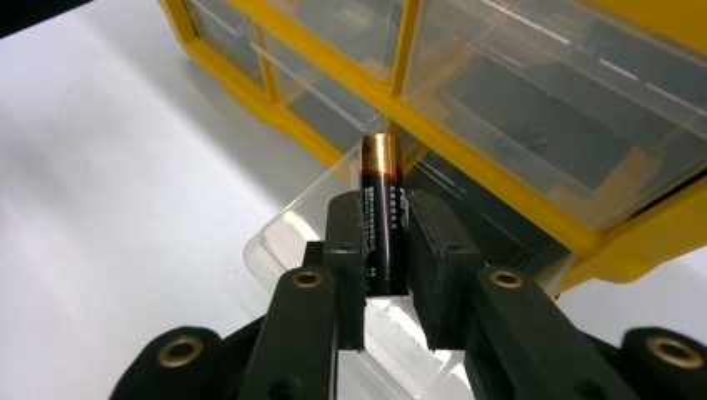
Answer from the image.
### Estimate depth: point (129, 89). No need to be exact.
35 cm

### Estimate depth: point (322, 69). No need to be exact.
22 cm

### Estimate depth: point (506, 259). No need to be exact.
25 cm

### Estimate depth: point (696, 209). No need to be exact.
11 cm

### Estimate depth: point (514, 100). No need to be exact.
14 cm

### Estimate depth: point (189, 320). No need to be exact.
25 cm

